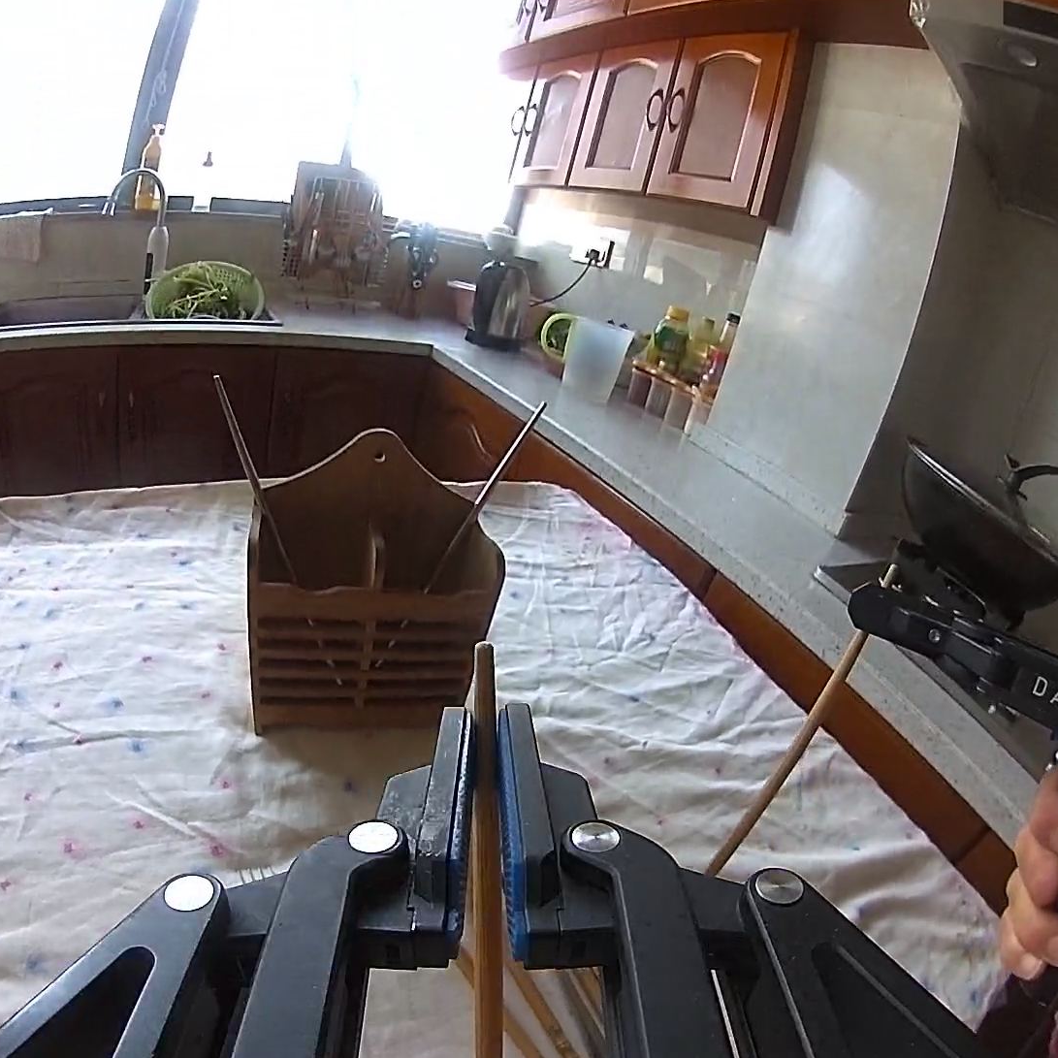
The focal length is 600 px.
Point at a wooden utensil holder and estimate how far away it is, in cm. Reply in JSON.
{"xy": [372, 605], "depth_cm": 33.4}
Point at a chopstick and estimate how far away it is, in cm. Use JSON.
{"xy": [486, 906], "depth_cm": 10.9}
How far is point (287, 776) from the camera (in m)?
0.339
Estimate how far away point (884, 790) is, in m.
0.468
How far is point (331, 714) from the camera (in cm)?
37.2
